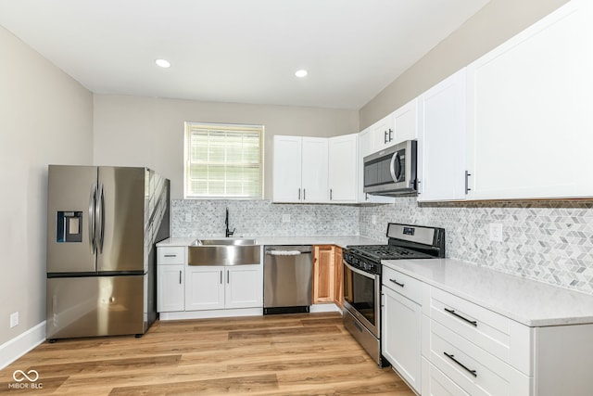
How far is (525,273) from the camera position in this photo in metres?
1.87

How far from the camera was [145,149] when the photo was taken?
13.3 ft

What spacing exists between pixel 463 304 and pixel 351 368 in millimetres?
1319

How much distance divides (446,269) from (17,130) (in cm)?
365

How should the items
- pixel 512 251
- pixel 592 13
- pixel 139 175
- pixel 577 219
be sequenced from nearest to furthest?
pixel 592 13 → pixel 577 219 → pixel 512 251 → pixel 139 175

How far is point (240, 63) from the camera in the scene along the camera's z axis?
3.08 metres

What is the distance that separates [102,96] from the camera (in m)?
3.96

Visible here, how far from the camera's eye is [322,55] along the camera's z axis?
291 cm

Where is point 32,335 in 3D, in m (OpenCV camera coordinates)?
(-2.43, 1.26, 2.84)

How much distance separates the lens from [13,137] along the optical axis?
8.59ft

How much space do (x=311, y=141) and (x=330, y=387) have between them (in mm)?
2749

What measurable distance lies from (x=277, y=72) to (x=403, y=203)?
1944 millimetres

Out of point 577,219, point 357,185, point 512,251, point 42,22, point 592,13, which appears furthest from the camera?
point 357,185

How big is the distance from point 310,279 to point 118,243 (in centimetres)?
212

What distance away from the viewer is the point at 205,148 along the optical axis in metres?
4.25

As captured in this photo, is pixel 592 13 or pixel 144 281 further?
pixel 144 281

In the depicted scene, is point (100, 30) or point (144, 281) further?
point (144, 281)

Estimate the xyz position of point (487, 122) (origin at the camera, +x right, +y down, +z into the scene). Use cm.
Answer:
(108, -42, 174)

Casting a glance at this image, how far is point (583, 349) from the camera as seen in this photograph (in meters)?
1.26

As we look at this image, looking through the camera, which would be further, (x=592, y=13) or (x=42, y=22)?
(x=42, y=22)

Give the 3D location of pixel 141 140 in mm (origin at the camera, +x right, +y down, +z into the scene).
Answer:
(-2034, -753, 4043)

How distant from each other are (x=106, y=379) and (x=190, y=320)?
1.24 metres

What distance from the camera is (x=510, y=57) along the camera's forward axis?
1593 millimetres
